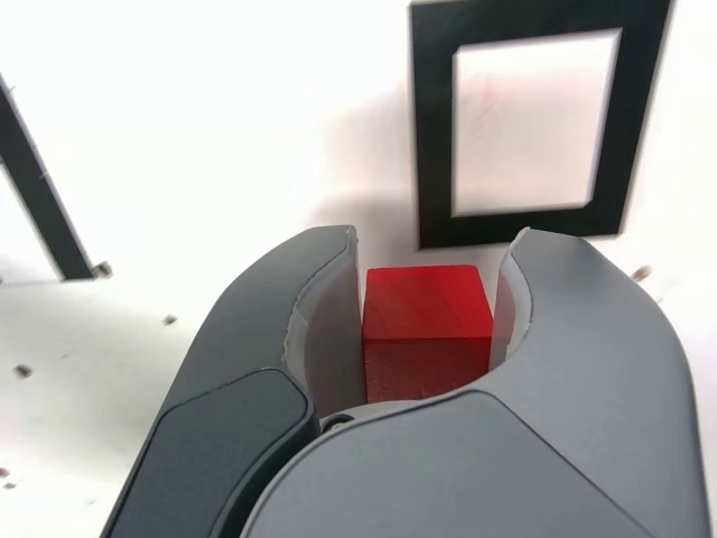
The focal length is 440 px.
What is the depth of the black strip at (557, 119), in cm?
18.3
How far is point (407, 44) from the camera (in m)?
0.171
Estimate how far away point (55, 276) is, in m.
0.231
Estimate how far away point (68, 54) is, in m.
0.176
